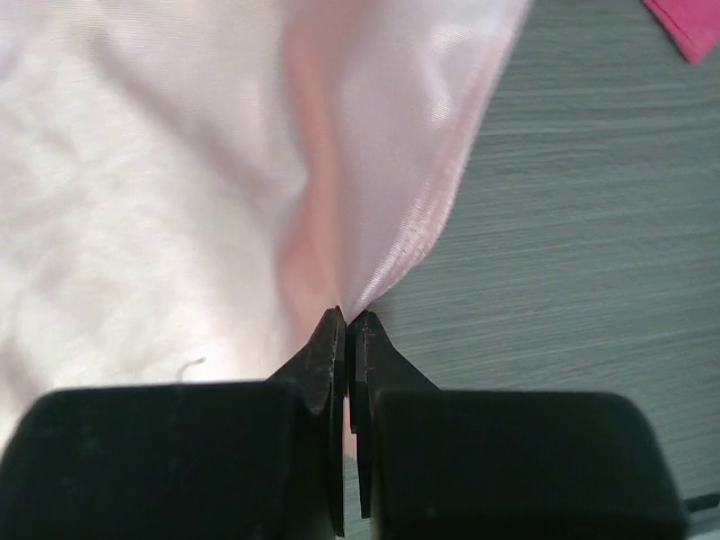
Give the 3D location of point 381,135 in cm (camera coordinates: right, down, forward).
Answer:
(1.0, -6.3, 20.9)

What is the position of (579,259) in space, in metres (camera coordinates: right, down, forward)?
(0.130, -0.006, 0.261)

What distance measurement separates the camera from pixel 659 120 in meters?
0.25

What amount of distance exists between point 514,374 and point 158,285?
21.2 cm

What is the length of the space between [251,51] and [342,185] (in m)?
0.07

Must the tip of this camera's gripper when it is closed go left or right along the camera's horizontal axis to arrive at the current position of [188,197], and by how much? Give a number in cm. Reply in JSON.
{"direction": "left", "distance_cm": 7.8}

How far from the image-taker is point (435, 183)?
0.22 meters

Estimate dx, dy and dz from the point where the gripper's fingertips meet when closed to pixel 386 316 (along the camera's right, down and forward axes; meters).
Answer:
(0.016, 0.008, 0.095)

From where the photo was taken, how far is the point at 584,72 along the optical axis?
0.750ft

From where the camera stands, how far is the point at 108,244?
0.20 meters

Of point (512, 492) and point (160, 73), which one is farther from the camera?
point (160, 73)

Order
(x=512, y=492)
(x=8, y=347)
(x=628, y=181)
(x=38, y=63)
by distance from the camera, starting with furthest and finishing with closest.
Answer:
1. (x=628, y=181)
2. (x=8, y=347)
3. (x=38, y=63)
4. (x=512, y=492)

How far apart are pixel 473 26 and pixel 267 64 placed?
99 millimetres

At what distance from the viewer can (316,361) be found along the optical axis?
0.10 metres

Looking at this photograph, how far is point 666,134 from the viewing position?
0.820 feet

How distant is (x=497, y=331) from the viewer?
0.26 metres

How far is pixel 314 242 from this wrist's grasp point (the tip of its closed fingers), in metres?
0.08

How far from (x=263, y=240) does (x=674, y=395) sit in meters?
0.31

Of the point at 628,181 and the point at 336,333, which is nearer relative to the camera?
the point at 336,333

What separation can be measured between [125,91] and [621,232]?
27.3 cm

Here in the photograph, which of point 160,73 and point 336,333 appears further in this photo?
point 160,73

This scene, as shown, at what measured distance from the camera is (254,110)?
0.20m

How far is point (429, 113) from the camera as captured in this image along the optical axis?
213 millimetres

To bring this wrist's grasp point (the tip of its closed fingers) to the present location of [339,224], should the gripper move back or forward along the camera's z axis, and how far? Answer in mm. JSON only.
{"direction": "forward", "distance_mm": 60}

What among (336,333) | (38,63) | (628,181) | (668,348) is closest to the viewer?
(336,333)

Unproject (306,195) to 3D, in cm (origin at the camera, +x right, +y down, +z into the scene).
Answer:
(-2.7, -3.6, 21.3)

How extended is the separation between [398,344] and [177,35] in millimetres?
185
